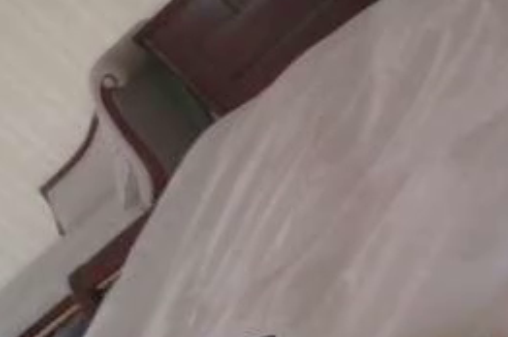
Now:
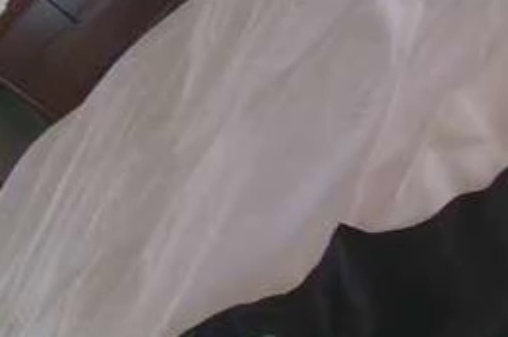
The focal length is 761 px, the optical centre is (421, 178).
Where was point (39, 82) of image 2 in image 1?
[196, 64]
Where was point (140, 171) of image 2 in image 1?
[332, 189]
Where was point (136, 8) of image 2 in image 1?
[292, 4]
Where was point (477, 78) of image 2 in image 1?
out of view
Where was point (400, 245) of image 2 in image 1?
out of view
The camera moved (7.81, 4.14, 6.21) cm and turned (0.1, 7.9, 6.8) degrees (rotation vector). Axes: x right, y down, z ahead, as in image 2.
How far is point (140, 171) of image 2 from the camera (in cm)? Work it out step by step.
Same point in image 1: (332, 189)
Lens distortion: small
Without the rotation = (332, 189) rotated by (-0.1, -7.9, -6.8) degrees = (226, 208)
Disparity in x = 226 - 140 = 86 px
Pixels from centre = 226 - 421 = -195 px
Depth = (focal length * move right - pixels from centre * move ahead) / disparity = (761 * 7.81 - (-195) * 6.21) / 86 = (5943.41 - (-1210.95)) / 86 = 7154.36 / 86 = 83.2 cm
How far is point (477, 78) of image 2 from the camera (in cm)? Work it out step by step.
Same point in image 1: out of view, so can't triangulate
Depth: about 44.4 cm
